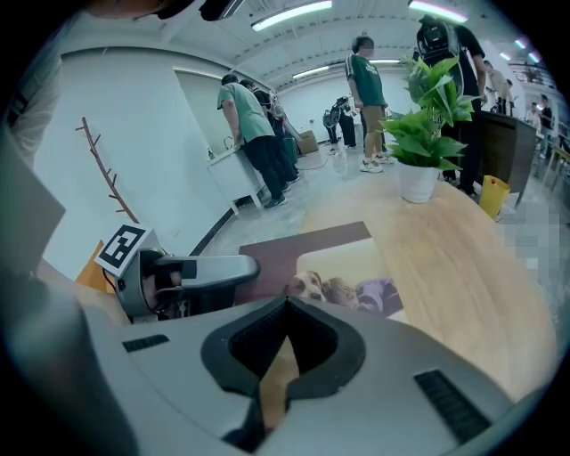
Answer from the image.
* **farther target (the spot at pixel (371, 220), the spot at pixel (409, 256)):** The spot at pixel (371, 220)
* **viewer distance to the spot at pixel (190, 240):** 127.9 cm
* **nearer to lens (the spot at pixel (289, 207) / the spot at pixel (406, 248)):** The spot at pixel (406, 248)
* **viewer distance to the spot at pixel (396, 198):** 29.7 cm
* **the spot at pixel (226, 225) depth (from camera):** 167.8 cm
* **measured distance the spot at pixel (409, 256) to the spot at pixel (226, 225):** 180.4 cm
